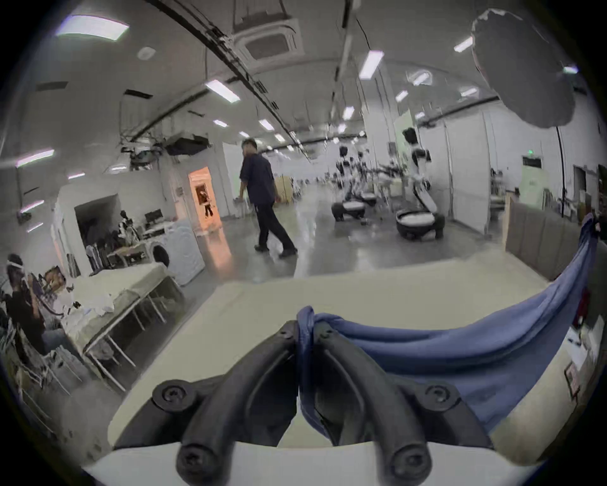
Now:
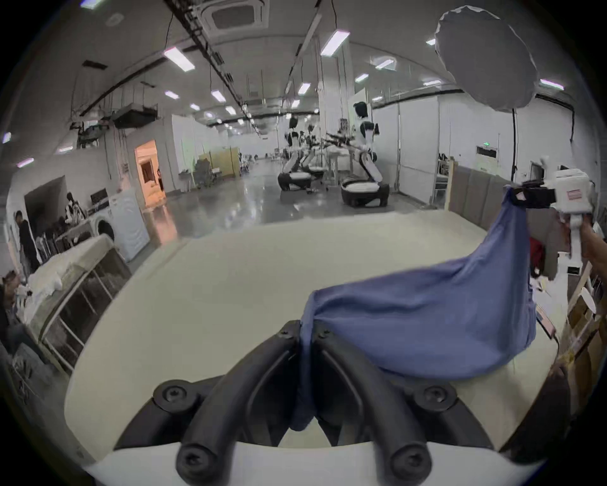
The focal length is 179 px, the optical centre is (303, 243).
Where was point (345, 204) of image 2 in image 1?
[400, 236]
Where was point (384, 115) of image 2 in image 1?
[431, 135]
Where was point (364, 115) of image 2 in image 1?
[414, 141]
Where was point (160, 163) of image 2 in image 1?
[214, 189]
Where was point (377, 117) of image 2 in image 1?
[425, 139]
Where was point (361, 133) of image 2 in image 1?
[413, 162]
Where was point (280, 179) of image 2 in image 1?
[333, 209]
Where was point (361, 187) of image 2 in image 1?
[417, 219]
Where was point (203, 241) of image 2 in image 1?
[263, 288]
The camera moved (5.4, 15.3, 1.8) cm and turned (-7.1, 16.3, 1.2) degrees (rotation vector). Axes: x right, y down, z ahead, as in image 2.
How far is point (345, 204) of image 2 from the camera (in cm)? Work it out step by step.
Same point in image 1: (400, 236)
Lens distortion: too large to triangulate
Depth ≈ 268.9 cm
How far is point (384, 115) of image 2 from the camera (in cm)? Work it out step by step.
Same point in image 1: (431, 135)
Lens distortion: too large to triangulate
Depth ≈ 283.9 cm
